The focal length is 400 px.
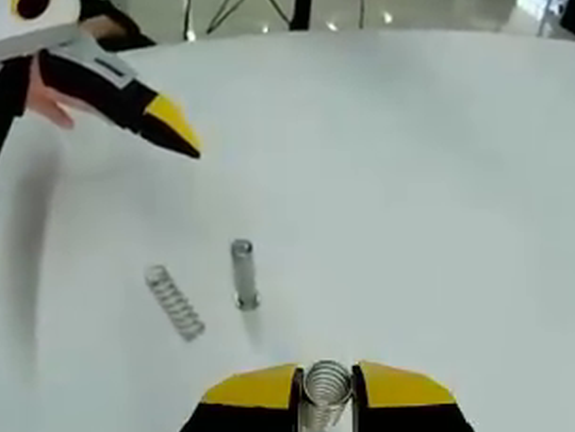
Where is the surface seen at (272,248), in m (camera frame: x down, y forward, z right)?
(0.023, 0.285, -0.011)

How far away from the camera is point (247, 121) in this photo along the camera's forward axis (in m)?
0.385

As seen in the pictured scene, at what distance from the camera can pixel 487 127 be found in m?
0.403

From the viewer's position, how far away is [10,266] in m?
0.258

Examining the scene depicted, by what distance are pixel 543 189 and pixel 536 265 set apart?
10.6 centimetres

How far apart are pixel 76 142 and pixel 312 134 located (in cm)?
23.8

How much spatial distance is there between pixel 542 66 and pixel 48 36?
692mm

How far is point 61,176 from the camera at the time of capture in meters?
0.326

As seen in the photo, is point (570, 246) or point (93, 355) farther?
point (570, 246)

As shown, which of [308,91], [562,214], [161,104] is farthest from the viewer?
[308,91]

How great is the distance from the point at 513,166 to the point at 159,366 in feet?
1.198

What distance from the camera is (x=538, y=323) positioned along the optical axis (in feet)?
0.795

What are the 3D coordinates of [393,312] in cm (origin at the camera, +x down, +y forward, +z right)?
(6.4, 25.2, 6.9)

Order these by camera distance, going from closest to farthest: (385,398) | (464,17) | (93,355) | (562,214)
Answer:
(385,398), (93,355), (562,214), (464,17)

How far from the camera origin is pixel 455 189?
1.090 ft

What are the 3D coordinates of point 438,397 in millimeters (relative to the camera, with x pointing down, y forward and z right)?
(44, 83, 35)

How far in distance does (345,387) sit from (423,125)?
0.338 meters

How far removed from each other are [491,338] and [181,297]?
20.8cm

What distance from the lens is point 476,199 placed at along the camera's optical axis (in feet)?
1.072

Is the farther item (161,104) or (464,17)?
(464,17)

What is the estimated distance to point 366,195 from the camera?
324mm

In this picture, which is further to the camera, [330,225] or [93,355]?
[330,225]

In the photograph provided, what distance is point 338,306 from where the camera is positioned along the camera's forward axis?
255 millimetres
